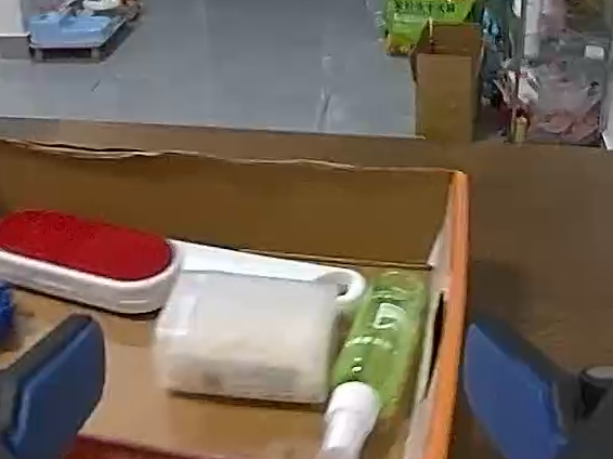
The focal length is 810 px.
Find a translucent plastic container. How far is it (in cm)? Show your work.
Location: (248, 336)
Edge pixels: (155, 327), (332, 340)
Apparent span = sqrt((332 - 155)^2 + (340 - 327)^2) = 177 px
Real span ≈ 8.7 cm
Depth = focal length * real span / apparent span = 810 * 8.7 / 177 = 39.8 cm
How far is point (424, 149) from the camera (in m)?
0.627
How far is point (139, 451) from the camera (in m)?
0.275
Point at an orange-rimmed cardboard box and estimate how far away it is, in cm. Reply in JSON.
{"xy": [454, 282], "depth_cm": 36.0}
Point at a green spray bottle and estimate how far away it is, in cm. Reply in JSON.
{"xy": [378, 352], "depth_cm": 37.5}
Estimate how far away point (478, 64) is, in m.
2.177
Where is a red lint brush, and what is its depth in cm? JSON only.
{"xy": [82, 260], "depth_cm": 45.3}
